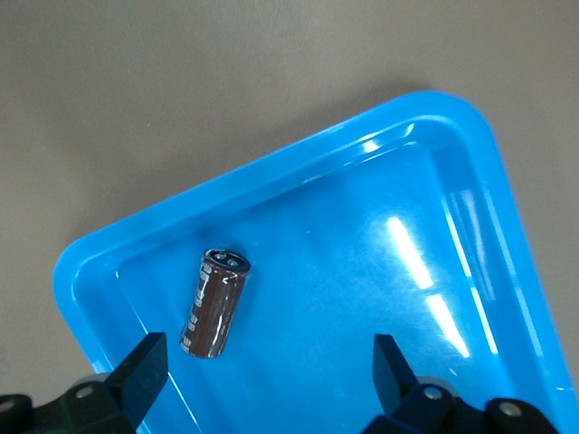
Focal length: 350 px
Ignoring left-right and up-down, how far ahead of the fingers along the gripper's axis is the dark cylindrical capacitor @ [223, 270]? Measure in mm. Still 36 millimetres.
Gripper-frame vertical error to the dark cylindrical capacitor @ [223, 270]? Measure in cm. The gripper should go 3.1 centimetres up.
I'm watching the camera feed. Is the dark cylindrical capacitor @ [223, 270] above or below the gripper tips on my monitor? In the image, the dark cylindrical capacitor @ [223, 270] is above the gripper tips.
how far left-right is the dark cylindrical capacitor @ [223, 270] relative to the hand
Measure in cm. It comes to 2.8 centimetres to the left.
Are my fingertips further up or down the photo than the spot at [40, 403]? The fingertips are further up in the photo.
